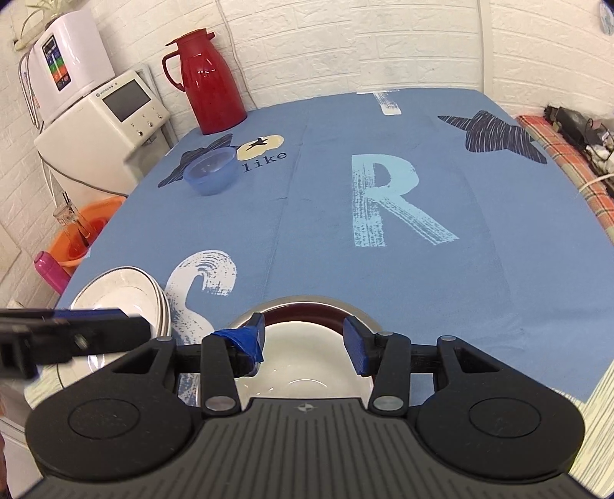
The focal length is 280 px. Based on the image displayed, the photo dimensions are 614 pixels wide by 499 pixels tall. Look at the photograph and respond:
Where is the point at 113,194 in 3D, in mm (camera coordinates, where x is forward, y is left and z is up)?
(759, 624, 179)

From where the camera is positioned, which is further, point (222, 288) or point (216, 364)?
point (222, 288)

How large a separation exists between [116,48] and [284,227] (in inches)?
35.01

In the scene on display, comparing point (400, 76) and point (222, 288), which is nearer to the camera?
point (222, 288)

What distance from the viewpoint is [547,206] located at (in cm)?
27.7

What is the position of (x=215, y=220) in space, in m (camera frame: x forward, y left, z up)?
(0.406, 0.135, 0.043)

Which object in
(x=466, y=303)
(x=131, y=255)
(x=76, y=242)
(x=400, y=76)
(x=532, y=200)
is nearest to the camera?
(x=466, y=303)

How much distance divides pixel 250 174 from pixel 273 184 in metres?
0.071

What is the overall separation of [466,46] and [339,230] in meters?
0.675

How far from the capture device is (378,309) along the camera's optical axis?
25.2 cm

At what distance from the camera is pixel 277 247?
336 millimetres

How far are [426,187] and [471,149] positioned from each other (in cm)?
14.6

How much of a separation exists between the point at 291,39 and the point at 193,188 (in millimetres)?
499

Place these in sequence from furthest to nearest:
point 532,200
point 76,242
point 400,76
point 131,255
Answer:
point 76,242, point 400,76, point 131,255, point 532,200

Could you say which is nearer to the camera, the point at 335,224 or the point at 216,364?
the point at 216,364

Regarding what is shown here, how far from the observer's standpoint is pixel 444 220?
0.305 metres

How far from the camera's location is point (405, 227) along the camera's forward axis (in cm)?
31.1

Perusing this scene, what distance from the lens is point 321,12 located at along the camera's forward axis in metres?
0.539

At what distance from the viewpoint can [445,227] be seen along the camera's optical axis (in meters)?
0.298

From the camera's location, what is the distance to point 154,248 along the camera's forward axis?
0.398 metres

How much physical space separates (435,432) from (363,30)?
801 mm

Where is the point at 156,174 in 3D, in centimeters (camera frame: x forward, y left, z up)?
(60.9, 36.3, 18.1)

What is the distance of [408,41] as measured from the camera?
56.3 cm
